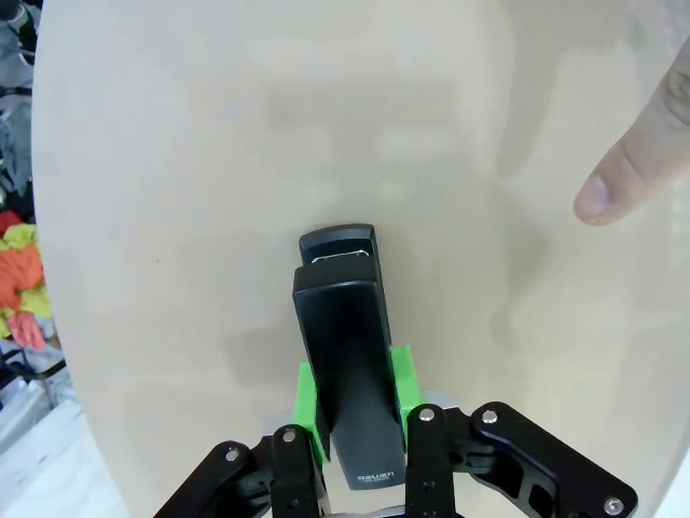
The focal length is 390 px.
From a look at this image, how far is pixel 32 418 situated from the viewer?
1.187 metres

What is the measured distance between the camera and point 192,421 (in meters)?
0.201

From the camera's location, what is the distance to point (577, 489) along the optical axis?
0.069 m

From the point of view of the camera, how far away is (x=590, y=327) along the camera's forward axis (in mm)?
172

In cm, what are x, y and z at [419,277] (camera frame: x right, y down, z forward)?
(3.2, 0.6, 17.2)

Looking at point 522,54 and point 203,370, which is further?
point 203,370

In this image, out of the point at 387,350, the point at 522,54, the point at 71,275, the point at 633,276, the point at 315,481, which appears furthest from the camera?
the point at 71,275

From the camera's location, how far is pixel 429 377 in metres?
0.184

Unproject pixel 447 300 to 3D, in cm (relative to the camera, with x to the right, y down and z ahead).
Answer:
(4.6, 1.6, 17.3)

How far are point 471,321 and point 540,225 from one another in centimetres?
5.5

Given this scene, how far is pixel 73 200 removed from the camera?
0.568ft

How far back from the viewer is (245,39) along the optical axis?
150 mm

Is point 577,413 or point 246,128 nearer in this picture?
point 246,128

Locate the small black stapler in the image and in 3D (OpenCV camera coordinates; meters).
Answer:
(347, 324), at (0.000, 0.018, 0.119)

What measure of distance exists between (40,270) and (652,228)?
1.406 m

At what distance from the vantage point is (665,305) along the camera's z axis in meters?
0.166

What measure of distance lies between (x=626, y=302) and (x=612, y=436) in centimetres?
9.2

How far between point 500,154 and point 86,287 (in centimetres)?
22.2
